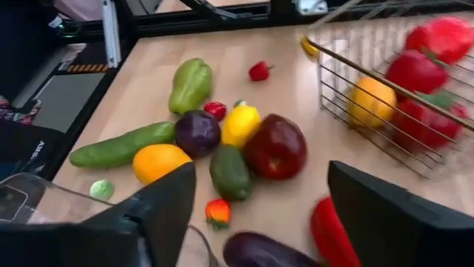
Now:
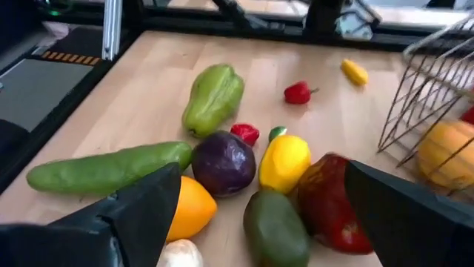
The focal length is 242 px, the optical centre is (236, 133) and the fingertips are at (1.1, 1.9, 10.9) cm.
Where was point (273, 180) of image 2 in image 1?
[229, 139]
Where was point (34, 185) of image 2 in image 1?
[75, 164]
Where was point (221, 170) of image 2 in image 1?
[192, 137]
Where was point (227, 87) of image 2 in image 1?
[197, 76]
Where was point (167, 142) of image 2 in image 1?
[156, 123]
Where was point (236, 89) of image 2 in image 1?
[204, 76]
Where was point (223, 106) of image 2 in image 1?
[195, 91]
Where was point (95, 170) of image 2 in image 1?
[111, 149]
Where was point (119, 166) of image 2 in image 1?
[126, 144]
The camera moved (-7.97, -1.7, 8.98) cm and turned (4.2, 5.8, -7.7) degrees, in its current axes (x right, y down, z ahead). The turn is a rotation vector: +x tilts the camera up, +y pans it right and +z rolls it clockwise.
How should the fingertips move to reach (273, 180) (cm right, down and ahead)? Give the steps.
In image 1: (229, 139)
Lens distortion: small
Corrected for the turn = (229, 139) rotated by (-4.2, -5.8, 7.7) degrees = (202, 154)
Shift in x = 202 − 273 = -71 px
Pixels from centre = 202 − 236 = -34 px
Depth = (focal length × move right − pixels from centre × move ahead) ÷ shift = (242 × (-7.97) − (-34) × 8.98) ÷ (-71) = (-1928.74 − (-305.32)) ÷ (-71) = -1623.42 ÷ (-71) = 22.9 cm
Right of the camera = (x − centre x) × depth ÷ focal length = (273 − 236) × 22.9 ÷ 242 = 3.5 cm
Down from the camera = (y − centre y) × depth ÷ focal length = (180 − 133) × 22.9 ÷ 242 = 4.4 cm
Offset = (right, down, depth) − fingertips = (3.5, 4.4, 22.9) − (1.1, 1.9, 10.9) = (2.4, 2.5, 12.0) cm
If I closed now, would that point be between the fingertips? no
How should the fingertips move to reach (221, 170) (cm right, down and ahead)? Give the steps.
In image 1: (192, 137)
Lens distortion: small
Corrected for the turn = (192, 137) rotated by (-4.2, -5.8, 7.7) degrees = (165, 147)
Shift in x = 165 − 221 = -56 px
Pixels from centre = 165 − 236 = -71 px
Depth = (focal length × move right − pixels from centre × move ahead) ÷ shift = (242 × (-7.97) − (-71) × 8.98) ÷ (-56) = (-1928.74 − (-637.58)) ÷ (-56) = -1291.16 ÷ (-56) = 23.1 cm
Right of the camera = (x − centre x) × depth ÷ focal length = (221 − 236) × 23.1 ÷ 242 = -1.4 cm
Down from the camera = (y − centre y) × depth ÷ focal length = (170 − 133) × 23.1 ÷ 242 = 3.5 cm
Offset = (right, down, depth) − fingertips = (-1.4, 3.5, 23.1) − (1.1, 1.9, 10.9) = (-2.5, 1.6, 12.2) cm
If I closed now, would that point be between the fingertips? no
